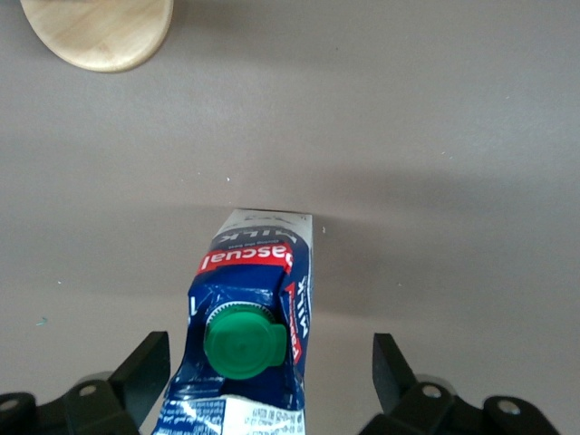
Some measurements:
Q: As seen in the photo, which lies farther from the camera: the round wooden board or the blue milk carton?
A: the round wooden board
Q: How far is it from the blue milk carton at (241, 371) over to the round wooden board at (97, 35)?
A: approximately 11.8 inches
